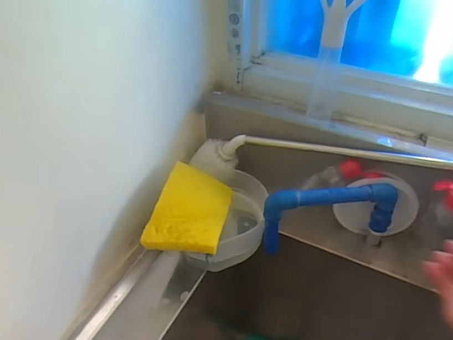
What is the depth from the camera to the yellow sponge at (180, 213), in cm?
53.1
